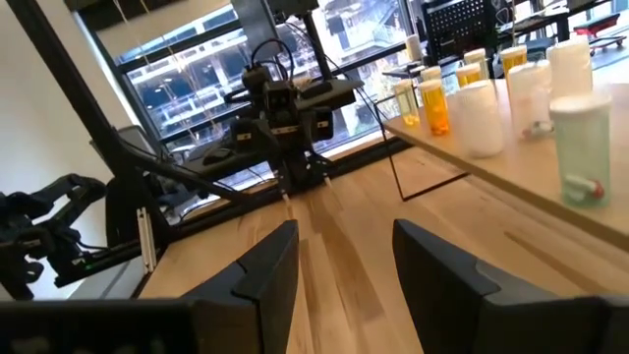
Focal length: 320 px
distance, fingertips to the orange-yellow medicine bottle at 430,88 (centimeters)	34.0
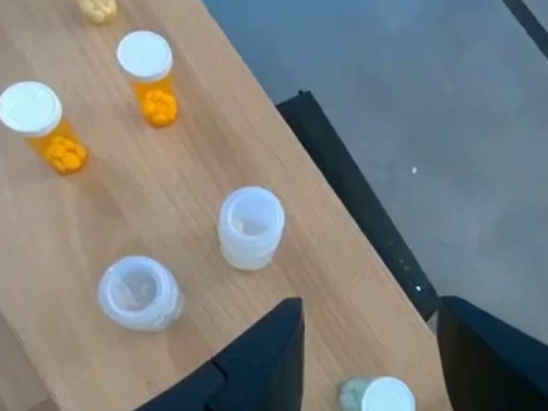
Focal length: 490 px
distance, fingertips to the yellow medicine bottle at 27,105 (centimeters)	21.0
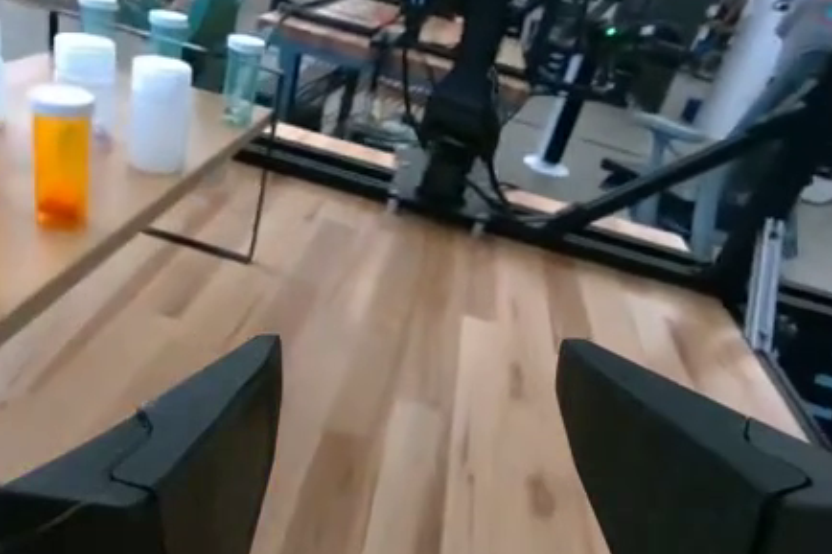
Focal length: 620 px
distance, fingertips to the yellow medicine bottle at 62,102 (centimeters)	23.4
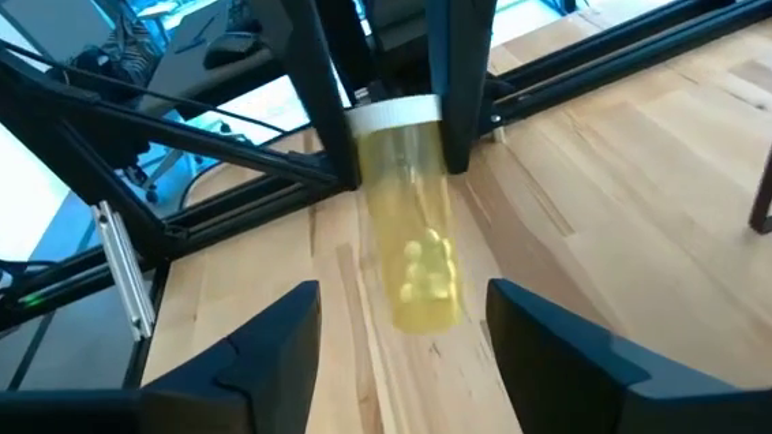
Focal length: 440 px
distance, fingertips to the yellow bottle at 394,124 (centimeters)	4.6
